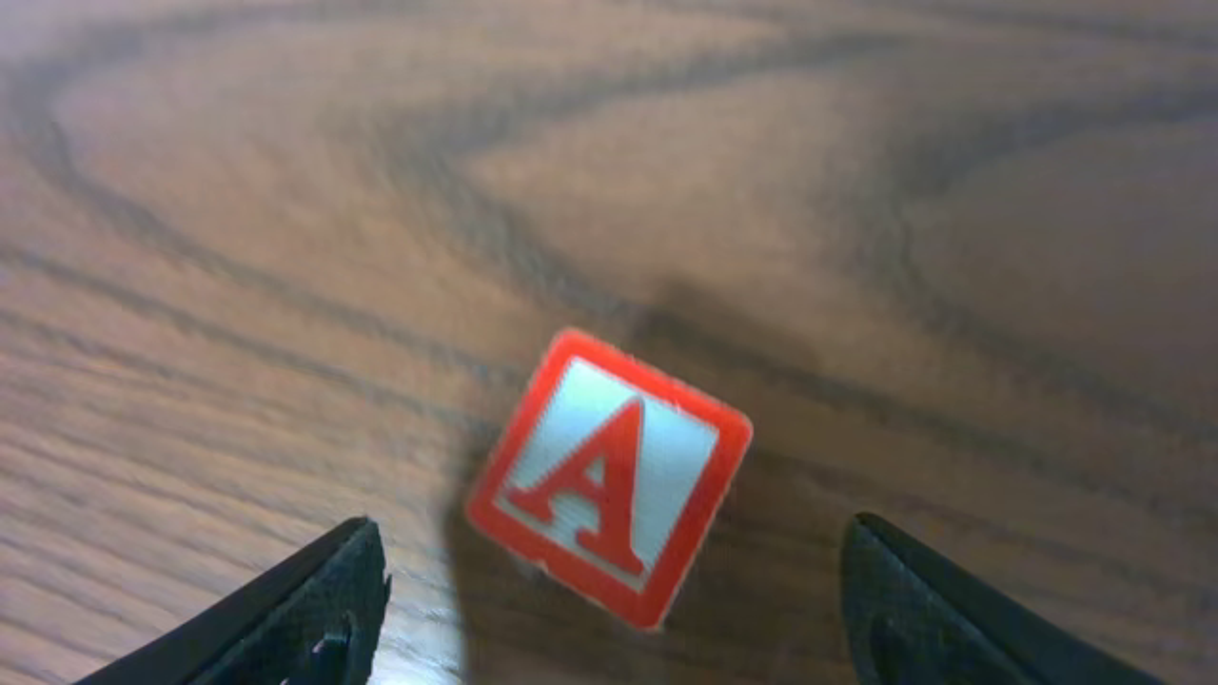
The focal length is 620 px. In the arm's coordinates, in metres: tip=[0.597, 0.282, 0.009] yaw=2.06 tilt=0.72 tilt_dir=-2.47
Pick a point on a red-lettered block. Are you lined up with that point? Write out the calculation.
Red-lettered block: at (619, 453)
Where the gripper would land if it went straight down: (614, 560)
Offset right in the picture ≈ 0.006 m
Offset up in the picture ≈ 0.015 m
Picture right, in the arm's axes = (cos(yaw), sin(yaw)) = (cos(2.06), sin(2.06)) = (-0.470, 0.883)
Picture up, in the arm's axes = (-sin(yaw), cos(yaw)) = (-0.883, -0.470)
Move = offset right × picture right + offset up × picture up = 0.006 × (-0.470, 0.883) + 0.015 × (-0.883, -0.470) = (-0.016, -0.002) m
New position = tip + move = (0.597, 0.282) + (-0.016, -0.002) = (0.581, 0.280) m
Length of the move = √((-0.016)² + (-0.002)²) = 0.016 m
Lined up (within 0.02 m)? 0.016 < 0.02, so yes
